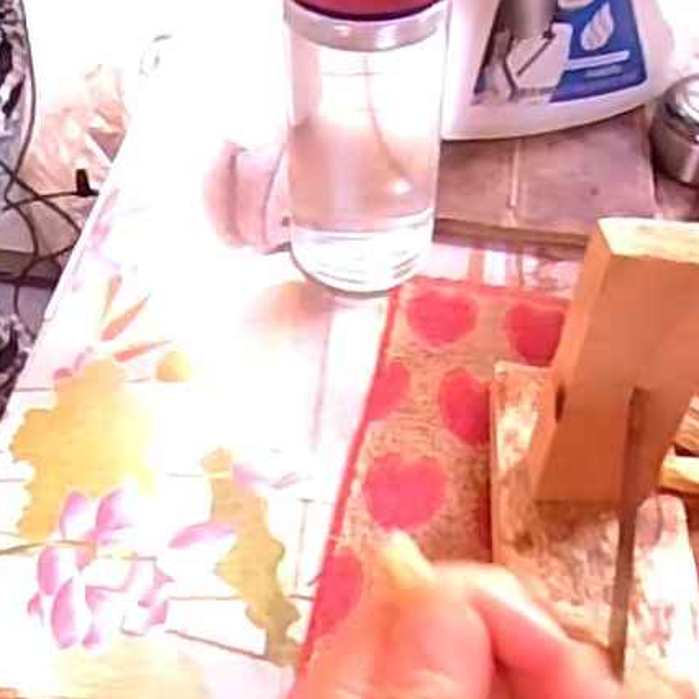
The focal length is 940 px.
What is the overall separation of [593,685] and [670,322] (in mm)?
120

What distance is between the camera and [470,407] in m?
0.406

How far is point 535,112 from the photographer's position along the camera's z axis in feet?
1.633

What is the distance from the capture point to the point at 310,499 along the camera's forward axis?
380 mm

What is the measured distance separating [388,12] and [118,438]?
20.5cm

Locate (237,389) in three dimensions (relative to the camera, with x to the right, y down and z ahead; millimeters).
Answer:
(-50, 18, 416)

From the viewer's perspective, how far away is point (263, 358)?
428mm

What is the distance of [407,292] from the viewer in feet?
1.475

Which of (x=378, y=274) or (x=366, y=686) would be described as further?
(x=378, y=274)

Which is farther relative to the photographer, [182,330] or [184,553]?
[182,330]

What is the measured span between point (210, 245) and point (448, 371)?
0.142m

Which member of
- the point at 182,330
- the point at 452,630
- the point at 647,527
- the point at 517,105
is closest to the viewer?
the point at 452,630

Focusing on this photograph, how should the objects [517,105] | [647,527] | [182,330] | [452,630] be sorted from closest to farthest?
1. [452,630]
2. [647,527]
3. [182,330]
4. [517,105]

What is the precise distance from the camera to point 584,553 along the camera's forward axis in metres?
0.346

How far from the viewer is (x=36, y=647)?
1.105 ft

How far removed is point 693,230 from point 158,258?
0.880ft

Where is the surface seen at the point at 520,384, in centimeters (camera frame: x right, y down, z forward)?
(7.1, 1.5, 39.4)

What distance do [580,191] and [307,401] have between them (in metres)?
0.189

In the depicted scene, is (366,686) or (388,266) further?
(388,266)

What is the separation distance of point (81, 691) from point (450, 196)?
29.0 cm

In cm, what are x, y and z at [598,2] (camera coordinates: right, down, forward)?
(12.1, -16.9, 45.6)

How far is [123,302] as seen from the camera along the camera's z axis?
443 mm

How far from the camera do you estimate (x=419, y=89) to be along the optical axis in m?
0.399
